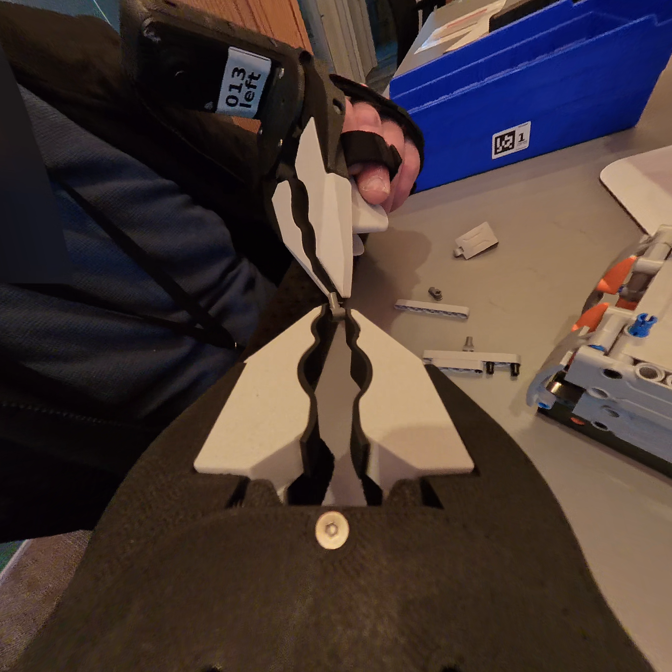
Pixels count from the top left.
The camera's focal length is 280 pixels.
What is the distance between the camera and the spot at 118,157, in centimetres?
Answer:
~24.4 centimetres.
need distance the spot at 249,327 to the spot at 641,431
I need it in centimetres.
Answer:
~32.5 centimetres.
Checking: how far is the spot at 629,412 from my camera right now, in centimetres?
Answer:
~12.3 centimetres.
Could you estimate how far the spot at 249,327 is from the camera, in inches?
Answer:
~13.3 inches.
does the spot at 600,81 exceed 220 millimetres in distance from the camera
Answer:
Yes.
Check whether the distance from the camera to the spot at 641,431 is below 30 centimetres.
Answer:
Yes.
